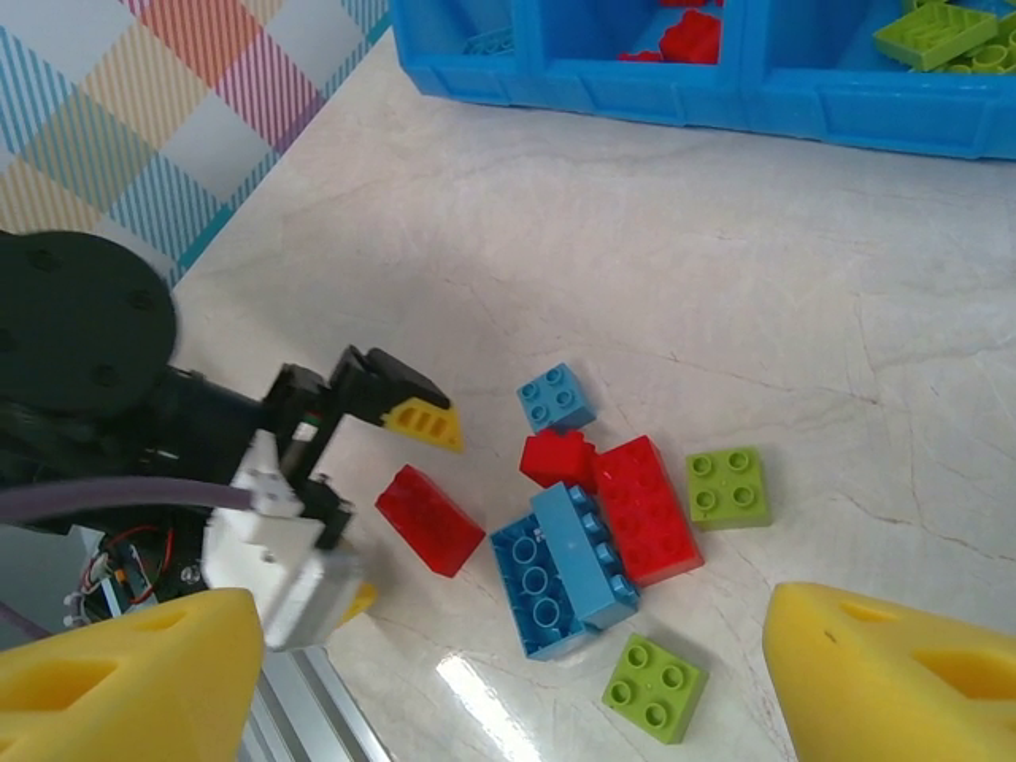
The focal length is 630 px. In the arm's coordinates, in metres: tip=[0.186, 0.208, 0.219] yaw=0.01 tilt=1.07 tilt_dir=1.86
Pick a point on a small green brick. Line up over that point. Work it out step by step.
Small green brick: at (654, 689)
Where the gripper would land: (739, 705)
Error right in the picture ≈ -0.029 m
Error up in the picture ≈ 0.006 m
Picture right, in the arm's axes = (cos(yaw), sin(yaw)) = (cos(0.01), sin(0.01)) = (1.000, 0.010)
Picture up, in the arm's axes = (-sin(yaw), cos(yaw)) = (-0.010, 1.000)
Move = error right * picture right + error up * picture up = -0.029 * (1.000, 0.010) + 0.006 * (-0.010, 1.000) = (-0.029, 0.006) m
Goal = tip + move = (0.186, 0.208) + (-0.029, 0.006) = (0.157, 0.214) m
Length of the move = sqrt((-0.029)^2 + 0.006^2) = 0.030 m
Lined up before the move (within 0.02 m)? 0.030 >= 0.02, so no
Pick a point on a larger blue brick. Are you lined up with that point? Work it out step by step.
Larger blue brick: at (605, 599)
Where the gripper would land: (739, 705)
Error right in the picture ≈ -0.043 m
Error up in the picture ≈ 0.041 m
Picture right, in the arm's axes = (cos(yaw), sin(yaw)) = (cos(0.01), sin(0.01)) = (1.000, 0.010)
Picture up, in the arm's axes = (-sin(yaw), cos(yaw)) = (-0.010, 1.000)
Move = error right * picture right + error up * picture up = -0.043 * (1.000, 0.010) + 0.041 * (-0.010, 1.000) = (-0.043, 0.041) m
Goal = tip + move = (0.186, 0.208) + (-0.043, 0.041) = (0.143, 0.249) m
Length of the move = sqrt((-0.043)^2 + 0.041^2) = 0.059 m
Lined up (within 0.02 m)? 0.059 >= 0.02, so no
